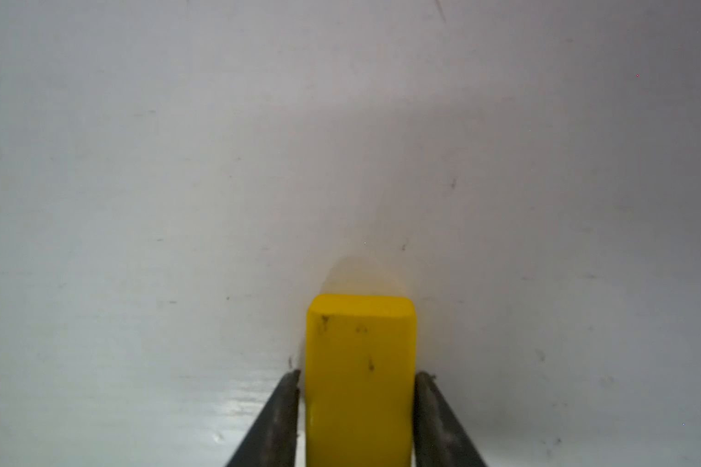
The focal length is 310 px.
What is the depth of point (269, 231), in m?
0.092
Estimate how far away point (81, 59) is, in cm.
9.2
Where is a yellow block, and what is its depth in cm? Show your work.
Pixel: (361, 330)
Edges: (305, 392), (412, 396)
Size in the image = √((412 − 305)² + (396 − 392)²) = 107 px
Physical size ≈ 2.7 cm
Depth = focal length × physical size ÷ size in the image = 310 × 2.7 ÷ 107 = 7.8 cm
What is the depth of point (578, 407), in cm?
8.9
